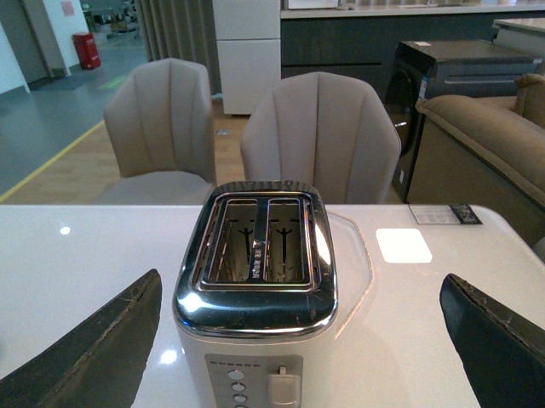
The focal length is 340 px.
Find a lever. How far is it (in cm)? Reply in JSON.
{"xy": [283, 387], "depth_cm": 29.8}
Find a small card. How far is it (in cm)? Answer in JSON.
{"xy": [447, 213], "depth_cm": 72.4}
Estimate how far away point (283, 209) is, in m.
0.44
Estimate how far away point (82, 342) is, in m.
0.07
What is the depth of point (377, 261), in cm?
60.9
